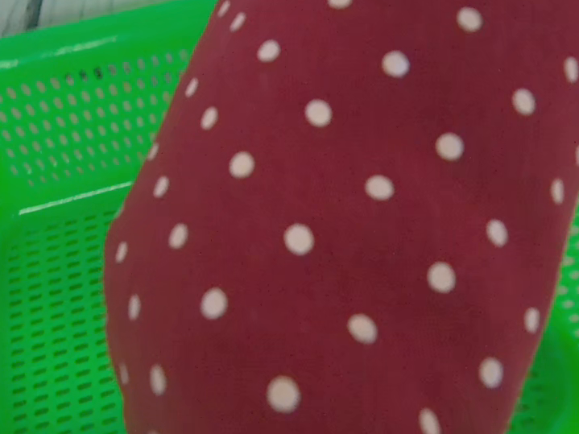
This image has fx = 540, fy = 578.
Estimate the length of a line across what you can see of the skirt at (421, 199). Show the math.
Physical span: about 7.1 cm
Edge pixels: (173, 97), (562, 257)
Span in pixels = sqrt((562 - 173)^2 + (257 - 97)^2) = 421 px
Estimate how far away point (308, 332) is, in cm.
7.1
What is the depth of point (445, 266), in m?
0.076
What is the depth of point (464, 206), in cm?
7.9
